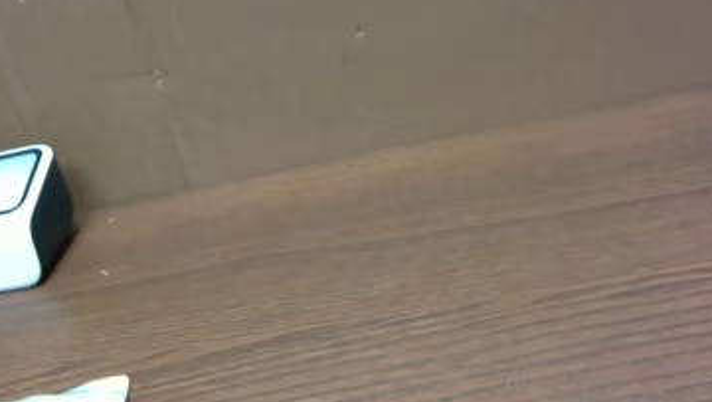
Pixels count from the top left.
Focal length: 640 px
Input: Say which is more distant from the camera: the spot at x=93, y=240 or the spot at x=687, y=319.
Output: spot at x=93, y=240
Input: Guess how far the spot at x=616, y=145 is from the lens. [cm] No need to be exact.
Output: 55
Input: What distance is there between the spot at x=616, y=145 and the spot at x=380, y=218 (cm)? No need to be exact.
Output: 20
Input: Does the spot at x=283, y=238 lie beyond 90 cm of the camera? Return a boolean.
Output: False
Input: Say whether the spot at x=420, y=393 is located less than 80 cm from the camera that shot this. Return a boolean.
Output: True
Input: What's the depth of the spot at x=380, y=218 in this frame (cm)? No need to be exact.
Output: 52
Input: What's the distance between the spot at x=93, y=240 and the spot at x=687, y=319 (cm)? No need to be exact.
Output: 46
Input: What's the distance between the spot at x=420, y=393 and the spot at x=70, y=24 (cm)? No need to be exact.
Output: 45
